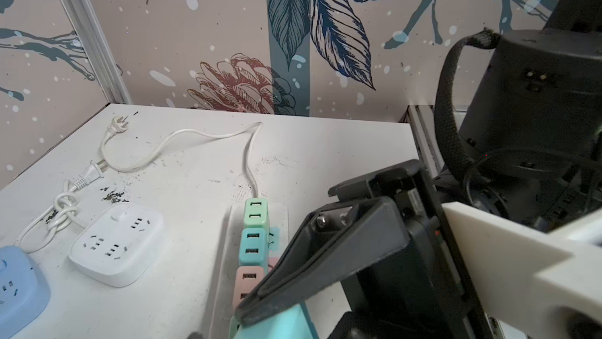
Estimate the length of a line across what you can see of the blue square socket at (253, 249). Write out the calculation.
Physical size ≈ 3.8 cm
Opposite edges: (253, 265), (255, 228)
Size in the image = sqrt((255 - 253)^2 + (265 - 228)^2) = 37 px
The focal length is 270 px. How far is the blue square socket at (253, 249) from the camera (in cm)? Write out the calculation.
Distance = focal length * physical size / size in the image = 270 * 3.8 / 37 = 27.7 cm
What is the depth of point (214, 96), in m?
0.68
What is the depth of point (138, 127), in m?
0.59
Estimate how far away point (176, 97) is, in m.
0.70
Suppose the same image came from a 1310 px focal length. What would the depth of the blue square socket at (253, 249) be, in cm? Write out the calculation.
Distance = focal length * physical size / size in the image = 1310 * 3.8 / 37 = 134.5 cm
